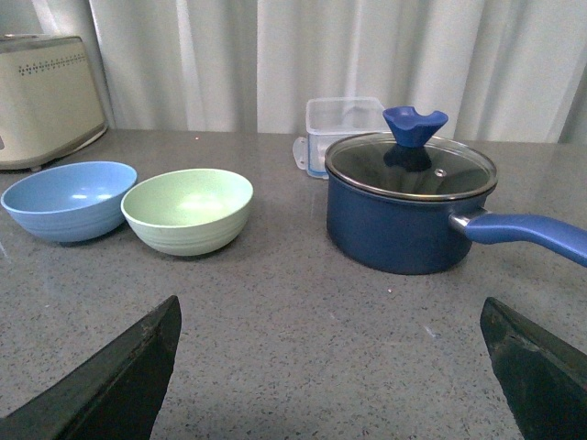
Checking: how far is the dark blue lidded pot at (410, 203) from my camera right now, in centimetres? Tell me briefly.
30.7 cm or so.
In the direction the gripper is pointing, how far off is the green bowl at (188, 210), in centimetres? Tell me briefly.
Roughly 30.9 cm.
how far r the fingers from the long handle
I need it in centimetres. Tell me briefly.
About 22.8 cm from the long handle.
